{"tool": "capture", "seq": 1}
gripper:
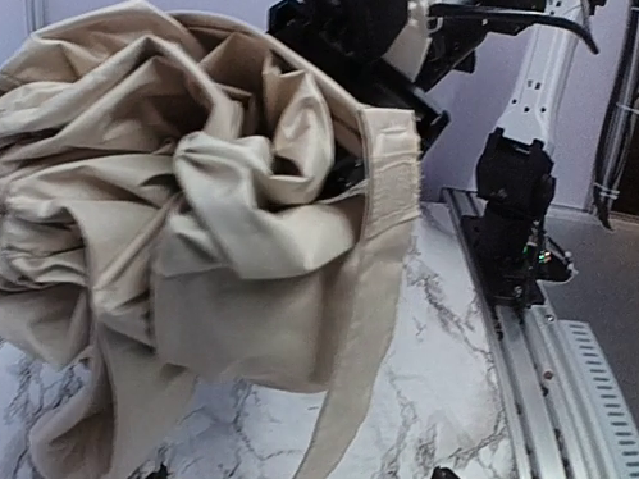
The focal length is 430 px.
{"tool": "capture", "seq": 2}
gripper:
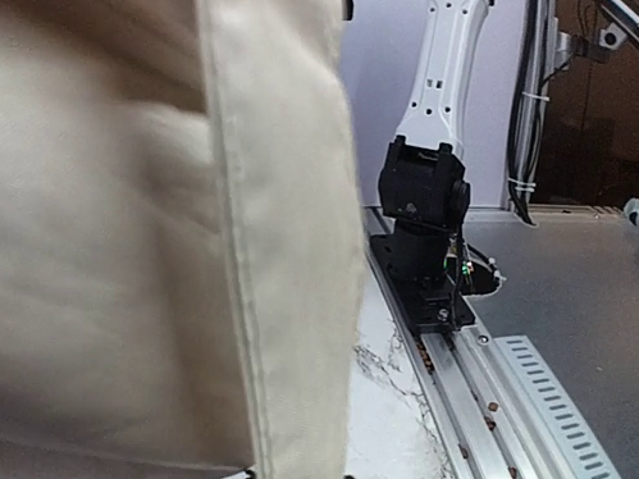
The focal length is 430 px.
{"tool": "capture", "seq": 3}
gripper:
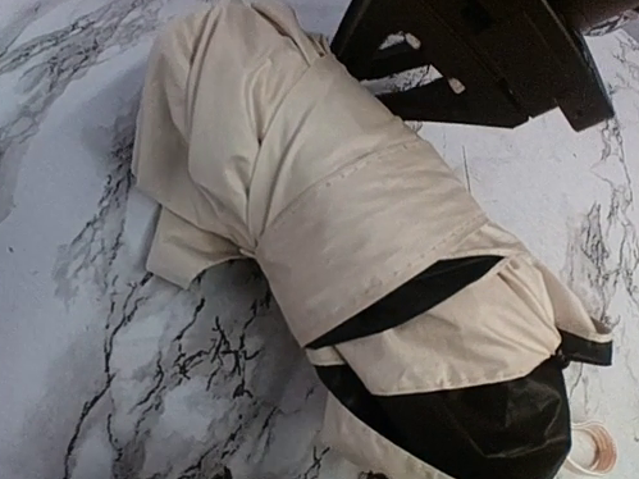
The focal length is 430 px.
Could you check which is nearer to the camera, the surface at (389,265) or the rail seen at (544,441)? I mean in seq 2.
The closer one is the rail seen at (544,441).
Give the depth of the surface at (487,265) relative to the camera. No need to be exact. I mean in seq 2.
It's about 0.51 m away.
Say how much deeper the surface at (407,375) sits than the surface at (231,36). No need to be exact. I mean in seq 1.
The gap is 0.22 m.
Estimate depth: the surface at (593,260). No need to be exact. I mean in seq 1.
It's 0.52 m away.
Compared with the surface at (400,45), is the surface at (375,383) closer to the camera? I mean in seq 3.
Yes
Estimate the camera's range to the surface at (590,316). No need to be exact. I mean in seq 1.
Estimated at 0.41 m.
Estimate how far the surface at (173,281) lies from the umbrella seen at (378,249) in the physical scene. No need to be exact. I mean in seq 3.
Roughly 0.07 m in a straight line.
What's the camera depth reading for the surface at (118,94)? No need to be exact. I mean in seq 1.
Estimated at 0.09 m.
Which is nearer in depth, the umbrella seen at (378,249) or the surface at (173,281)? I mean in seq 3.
I'd say the umbrella seen at (378,249).
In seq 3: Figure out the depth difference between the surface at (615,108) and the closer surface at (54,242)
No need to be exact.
0.12 m, approximately.
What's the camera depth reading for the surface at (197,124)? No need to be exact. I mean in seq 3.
It's about 0.10 m away.
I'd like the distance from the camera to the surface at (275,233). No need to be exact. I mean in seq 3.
Estimated at 0.10 m.
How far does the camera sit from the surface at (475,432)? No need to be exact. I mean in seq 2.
Approximately 0.28 m.
